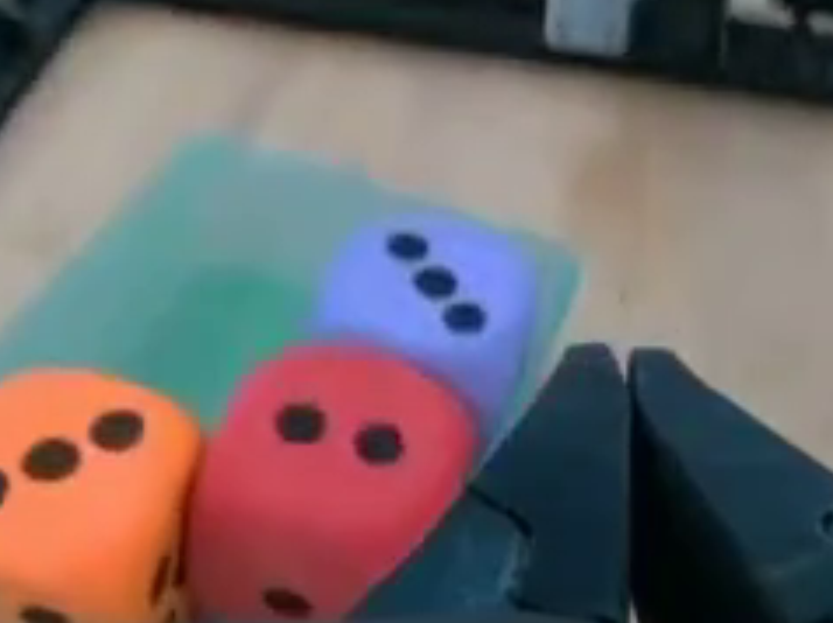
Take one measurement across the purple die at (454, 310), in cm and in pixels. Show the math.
Actual size ≈ 8.0 cm
Edge pixels: (344, 246), (523, 351)
Apparent size = √((523 − 344)² + (351 − 246)²) = 208 px
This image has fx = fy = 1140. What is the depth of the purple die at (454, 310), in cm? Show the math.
Depth = focal length × actual size ÷ apparent size = 1140 × 8.0 ÷ 208 = 43.8 cm
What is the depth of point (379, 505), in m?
0.35
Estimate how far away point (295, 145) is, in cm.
61.5
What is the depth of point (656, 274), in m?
0.57
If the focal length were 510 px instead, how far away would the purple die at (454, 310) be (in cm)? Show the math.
Depth = focal length × actual size ÷ apparent size = 510 × 8.0 ÷ 208 = 19.6 cm
